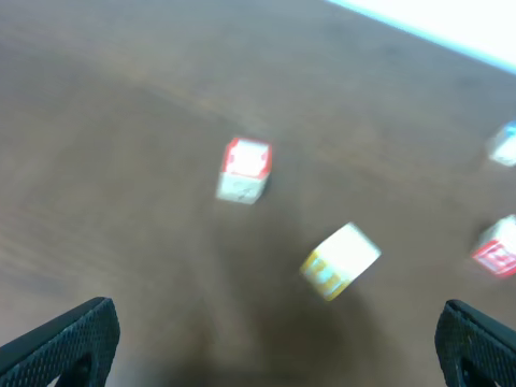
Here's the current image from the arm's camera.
Input: What does the block at 347,253 measure across?
A: 0.018 m
B: 0.046 m
C: 0.029 m
D: 0.012 m
Output: C
Input: How far does the block at 347,253 lie from the point of view of this shot?
A: 0.128 m
B: 0.220 m
Output: B
Input: How far does the camera sit from the cube at 510,246?
A: 0.262 m
B: 0.141 m
C: 0.486 m
Output: A
Input: How big is the block at 347,253 along its longest side?
A: 0.030 m
B: 0.048 m
C: 0.019 m
D: 0.076 m
Output: B
